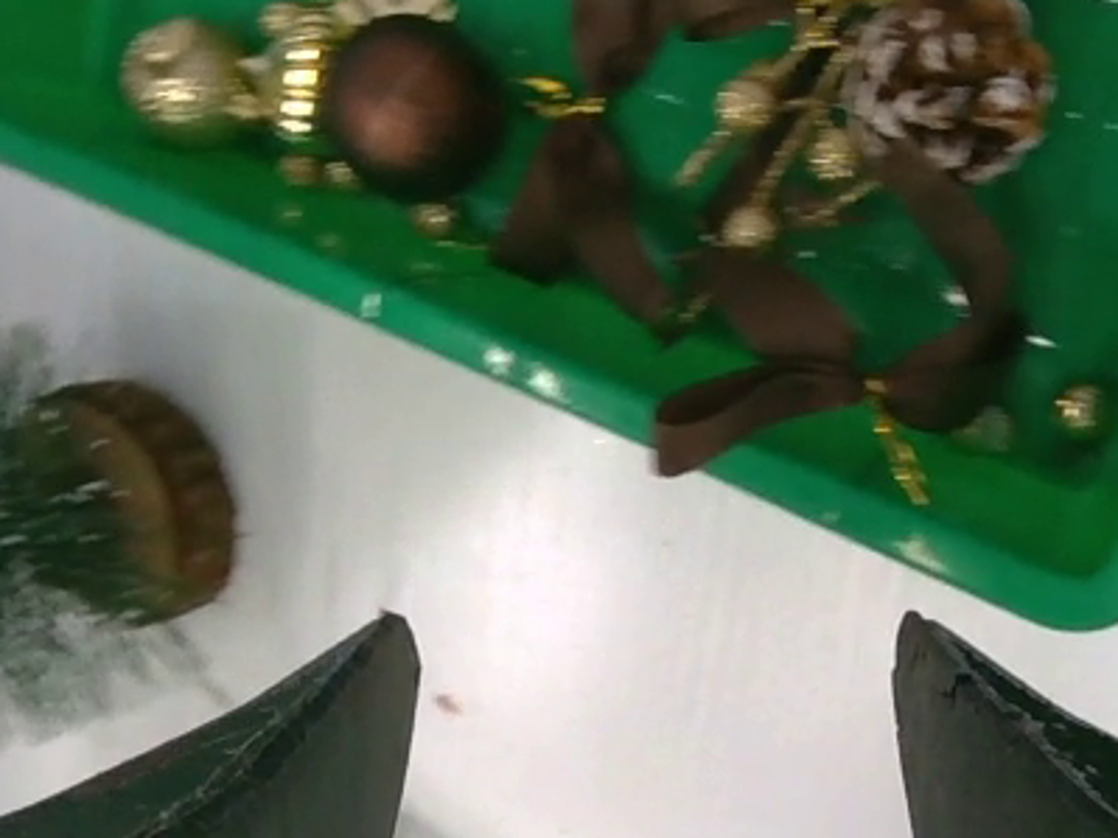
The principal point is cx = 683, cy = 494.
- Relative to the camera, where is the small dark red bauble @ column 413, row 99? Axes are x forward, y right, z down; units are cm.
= (27.5, -6.8, -9.9)
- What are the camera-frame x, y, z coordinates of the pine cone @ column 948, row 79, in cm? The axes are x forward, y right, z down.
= (22.7, 5.5, -8.6)
